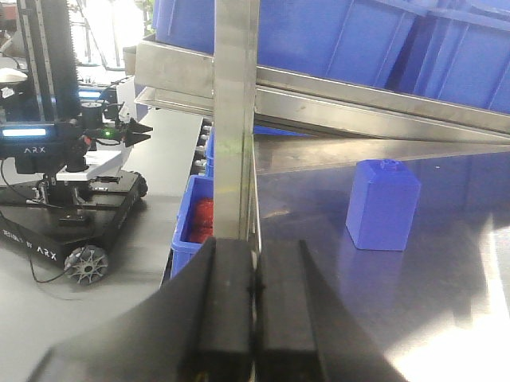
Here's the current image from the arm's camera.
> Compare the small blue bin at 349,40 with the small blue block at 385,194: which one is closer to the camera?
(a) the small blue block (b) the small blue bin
a
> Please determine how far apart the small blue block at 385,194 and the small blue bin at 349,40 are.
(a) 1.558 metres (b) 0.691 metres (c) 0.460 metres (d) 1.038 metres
c
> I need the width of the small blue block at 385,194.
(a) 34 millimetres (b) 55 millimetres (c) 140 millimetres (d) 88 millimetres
b
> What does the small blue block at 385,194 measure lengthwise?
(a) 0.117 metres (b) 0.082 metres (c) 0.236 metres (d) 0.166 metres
b
